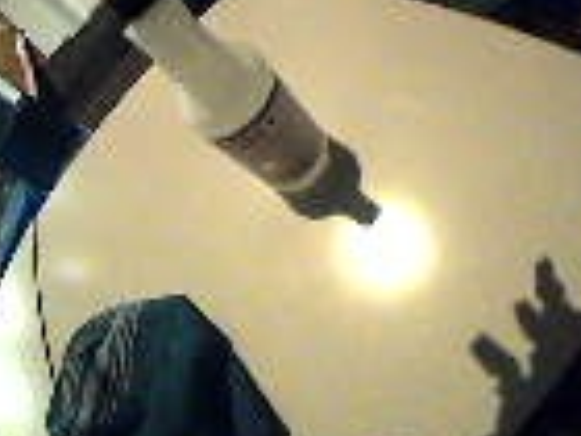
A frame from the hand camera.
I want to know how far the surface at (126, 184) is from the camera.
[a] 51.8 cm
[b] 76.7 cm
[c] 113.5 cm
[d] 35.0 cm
[a]

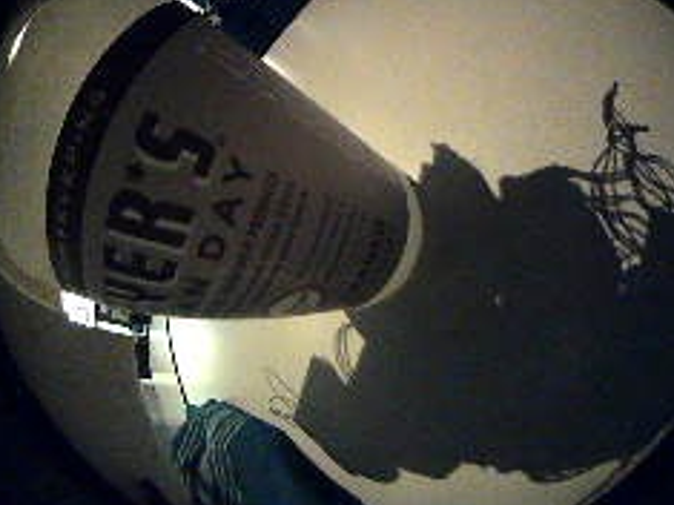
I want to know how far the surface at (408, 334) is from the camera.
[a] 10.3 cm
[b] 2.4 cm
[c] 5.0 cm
[a]

